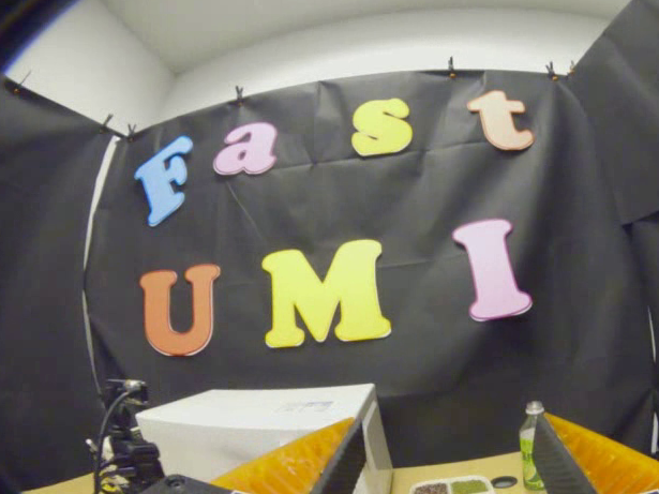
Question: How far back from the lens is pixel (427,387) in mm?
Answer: 775 mm.

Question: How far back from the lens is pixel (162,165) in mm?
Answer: 1221 mm.

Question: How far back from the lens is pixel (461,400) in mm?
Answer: 740 mm.

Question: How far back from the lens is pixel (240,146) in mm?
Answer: 1152 mm.

